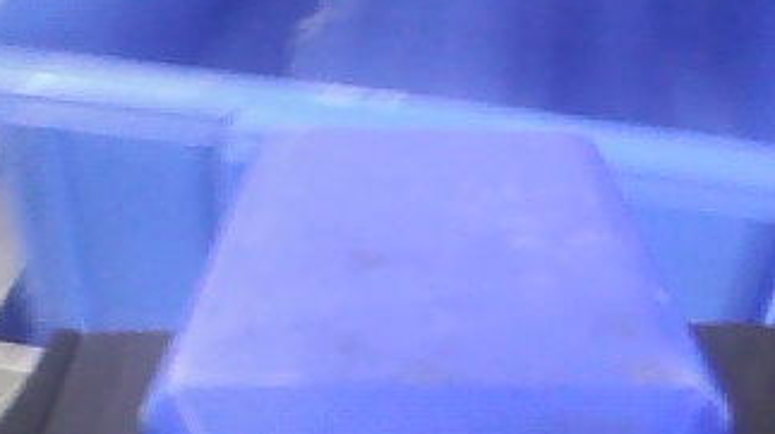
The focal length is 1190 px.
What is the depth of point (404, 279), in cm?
8.9
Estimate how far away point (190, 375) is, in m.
0.078
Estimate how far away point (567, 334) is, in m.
0.083
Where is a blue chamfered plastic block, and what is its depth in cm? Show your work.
Location: (437, 413)
Edge pixels: (145, 416), (728, 416)
Size in the image = 728 − 145 = 583 px
Actual size ≈ 3.9 cm
Depth = focal length × actual size / size in the image = 1190 × 3.9 / 583 = 8.0 cm
